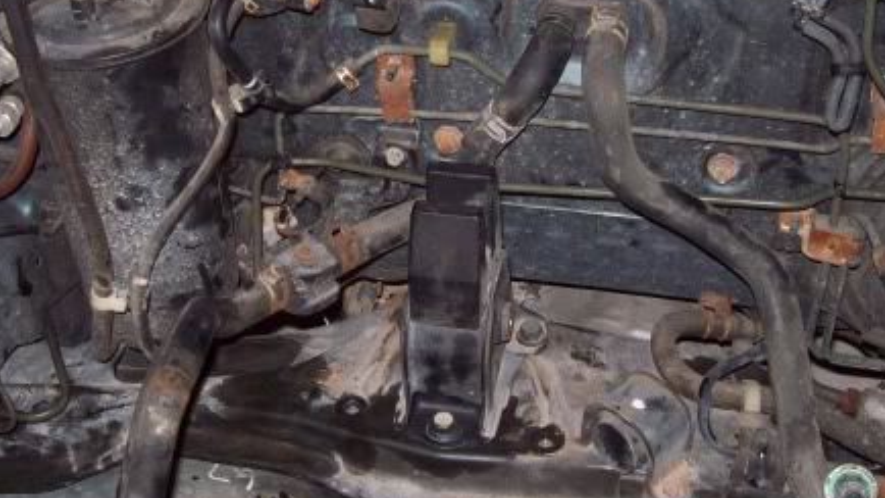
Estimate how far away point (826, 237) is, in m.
0.87
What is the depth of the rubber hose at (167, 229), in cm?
83.0
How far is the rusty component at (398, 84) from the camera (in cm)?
87.0
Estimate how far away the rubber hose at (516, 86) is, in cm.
84.5
